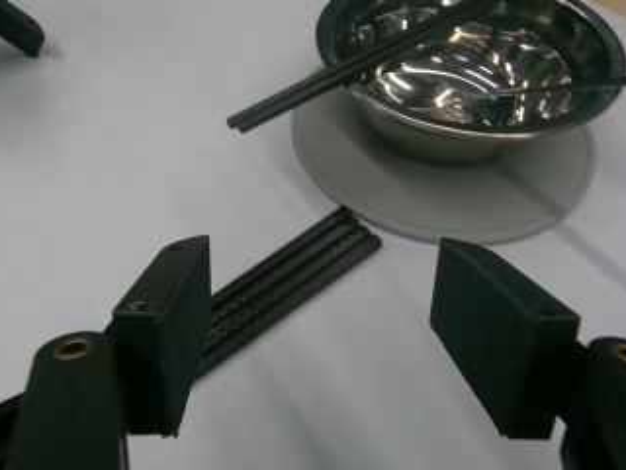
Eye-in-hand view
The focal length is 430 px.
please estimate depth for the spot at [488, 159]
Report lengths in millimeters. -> 220 millimeters
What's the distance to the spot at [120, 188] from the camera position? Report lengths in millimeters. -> 210 millimeters
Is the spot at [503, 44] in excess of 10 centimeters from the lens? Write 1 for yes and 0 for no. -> 1
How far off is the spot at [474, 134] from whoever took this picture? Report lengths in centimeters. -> 16.7 centimeters
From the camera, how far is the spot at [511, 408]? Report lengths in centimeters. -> 7.4 centimeters
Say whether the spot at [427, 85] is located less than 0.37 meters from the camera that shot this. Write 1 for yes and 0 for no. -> 1
